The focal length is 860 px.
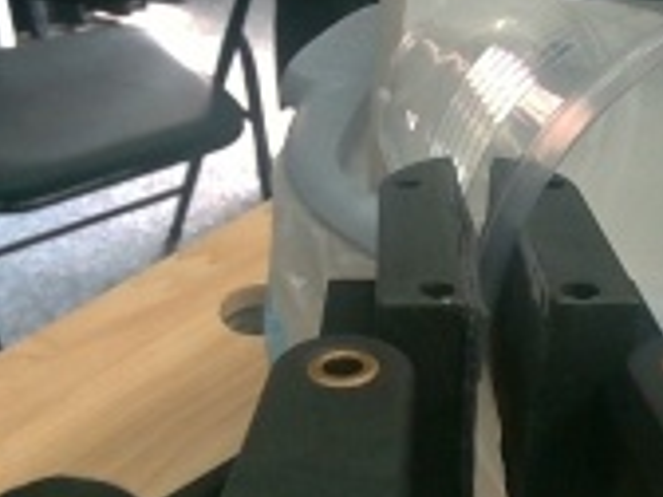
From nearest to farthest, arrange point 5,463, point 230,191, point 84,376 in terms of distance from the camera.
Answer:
point 5,463 → point 84,376 → point 230,191

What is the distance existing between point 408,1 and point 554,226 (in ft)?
0.305

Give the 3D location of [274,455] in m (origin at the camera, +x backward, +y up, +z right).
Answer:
(-0.064, -0.015, -0.004)

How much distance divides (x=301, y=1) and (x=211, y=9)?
0.887m

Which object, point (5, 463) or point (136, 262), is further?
point (136, 262)

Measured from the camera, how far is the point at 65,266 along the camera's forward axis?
1.505 m

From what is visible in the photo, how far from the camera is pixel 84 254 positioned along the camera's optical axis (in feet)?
5.023

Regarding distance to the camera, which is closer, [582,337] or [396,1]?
[582,337]

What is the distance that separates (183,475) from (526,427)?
0.390 metres

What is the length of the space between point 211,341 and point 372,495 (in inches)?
18.73

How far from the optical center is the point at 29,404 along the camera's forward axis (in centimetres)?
48.7

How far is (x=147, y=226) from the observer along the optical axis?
159.5cm

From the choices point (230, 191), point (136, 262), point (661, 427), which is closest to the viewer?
point (661, 427)

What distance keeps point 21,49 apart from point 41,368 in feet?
2.794

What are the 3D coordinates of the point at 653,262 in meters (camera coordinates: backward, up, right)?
(-0.188, -0.003, 0.072)

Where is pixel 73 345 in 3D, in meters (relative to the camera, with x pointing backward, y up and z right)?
(-0.526, -0.057, -0.154)

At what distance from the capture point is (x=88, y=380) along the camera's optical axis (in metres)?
0.502

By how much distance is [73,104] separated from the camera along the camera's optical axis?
43.59 inches

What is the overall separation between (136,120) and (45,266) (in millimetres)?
531

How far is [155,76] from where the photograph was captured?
46.22 inches

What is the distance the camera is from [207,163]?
5.767ft

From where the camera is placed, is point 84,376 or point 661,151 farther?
point 84,376

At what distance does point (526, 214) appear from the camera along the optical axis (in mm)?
96
